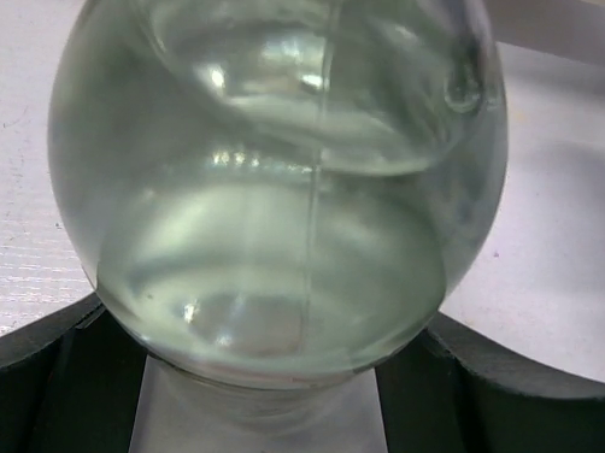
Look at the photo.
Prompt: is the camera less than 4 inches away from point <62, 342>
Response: yes

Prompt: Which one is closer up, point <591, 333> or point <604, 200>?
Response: point <591, 333>

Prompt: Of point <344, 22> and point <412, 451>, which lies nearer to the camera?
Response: point <412, 451>

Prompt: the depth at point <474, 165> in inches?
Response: around 9.0 inches

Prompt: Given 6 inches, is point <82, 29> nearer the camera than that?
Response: no

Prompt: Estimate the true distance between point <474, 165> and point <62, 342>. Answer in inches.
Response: around 7.8 inches

